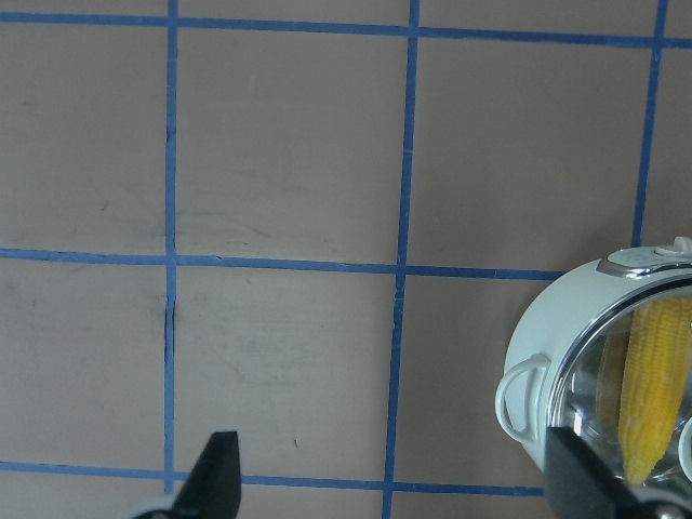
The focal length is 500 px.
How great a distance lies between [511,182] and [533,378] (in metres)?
0.202

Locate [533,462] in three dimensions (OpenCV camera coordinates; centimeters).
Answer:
(19.8, 22.1, 54.2)

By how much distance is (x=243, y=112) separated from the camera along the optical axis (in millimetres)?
507

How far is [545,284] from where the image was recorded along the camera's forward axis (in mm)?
522

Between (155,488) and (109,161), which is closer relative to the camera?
(109,161)

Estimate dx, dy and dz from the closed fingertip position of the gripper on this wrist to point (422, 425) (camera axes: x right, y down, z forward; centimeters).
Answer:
(6.5, 12.2, 37.9)

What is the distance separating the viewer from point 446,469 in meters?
0.544

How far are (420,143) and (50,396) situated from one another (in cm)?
48.0

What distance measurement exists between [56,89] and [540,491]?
26.12 inches

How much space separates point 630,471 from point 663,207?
263 mm

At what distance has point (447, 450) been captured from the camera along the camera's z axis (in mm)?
542

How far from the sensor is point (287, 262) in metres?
0.522

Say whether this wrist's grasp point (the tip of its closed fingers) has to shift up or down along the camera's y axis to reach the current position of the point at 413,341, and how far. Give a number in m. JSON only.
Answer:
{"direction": "down", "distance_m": 0.029}

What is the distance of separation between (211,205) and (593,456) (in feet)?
1.494

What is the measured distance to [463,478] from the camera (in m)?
0.545

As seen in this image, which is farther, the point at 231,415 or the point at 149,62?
the point at 231,415

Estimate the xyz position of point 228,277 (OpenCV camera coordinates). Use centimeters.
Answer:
(-12.8, 2.0, 52.5)

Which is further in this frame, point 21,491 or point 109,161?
point 21,491

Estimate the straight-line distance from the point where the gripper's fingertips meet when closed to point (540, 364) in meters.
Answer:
0.285

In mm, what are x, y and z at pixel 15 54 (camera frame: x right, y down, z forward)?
(-340, -207, 504)

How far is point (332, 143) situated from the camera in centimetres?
51.0

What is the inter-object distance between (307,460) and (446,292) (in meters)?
0.237

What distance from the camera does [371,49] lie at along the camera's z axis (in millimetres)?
499

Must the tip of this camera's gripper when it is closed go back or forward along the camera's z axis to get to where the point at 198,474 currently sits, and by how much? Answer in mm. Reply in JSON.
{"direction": "back", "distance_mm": 40}

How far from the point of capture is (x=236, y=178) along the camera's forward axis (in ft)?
1.688
